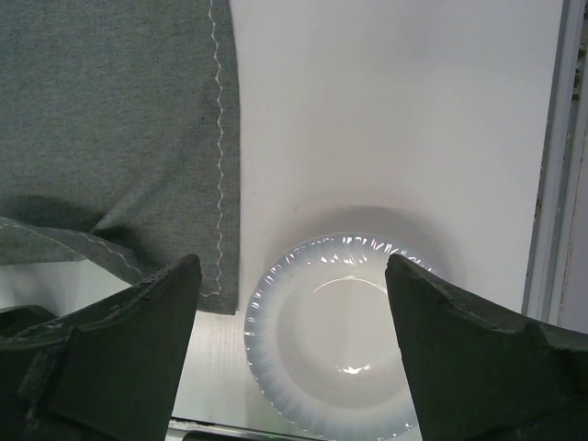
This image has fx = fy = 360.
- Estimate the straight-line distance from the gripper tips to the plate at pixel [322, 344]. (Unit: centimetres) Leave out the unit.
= 26.4
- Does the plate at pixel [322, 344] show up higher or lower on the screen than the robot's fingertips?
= lower
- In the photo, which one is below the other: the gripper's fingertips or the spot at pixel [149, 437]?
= the spot at pixel [149, 437]
